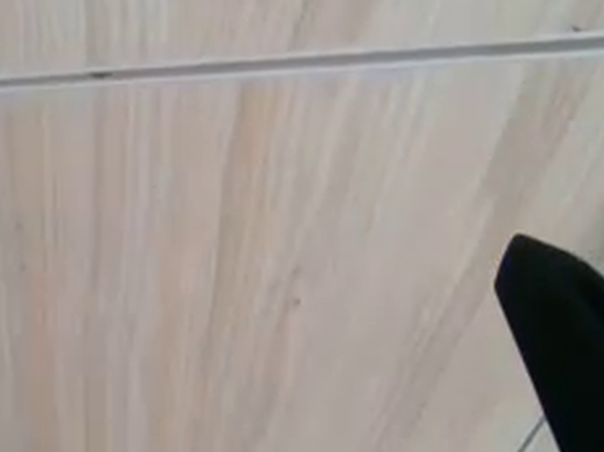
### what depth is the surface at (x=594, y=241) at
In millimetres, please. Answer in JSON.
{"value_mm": 598}

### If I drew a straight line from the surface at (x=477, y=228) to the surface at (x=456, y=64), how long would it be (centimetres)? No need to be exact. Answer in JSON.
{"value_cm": 13}

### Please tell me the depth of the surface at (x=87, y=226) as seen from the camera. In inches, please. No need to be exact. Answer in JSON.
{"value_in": 17}

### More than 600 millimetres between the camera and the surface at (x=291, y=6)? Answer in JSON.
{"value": false}

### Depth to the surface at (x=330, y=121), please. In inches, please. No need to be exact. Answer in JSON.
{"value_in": 18}

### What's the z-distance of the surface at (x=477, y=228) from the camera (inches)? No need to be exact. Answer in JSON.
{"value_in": 22}

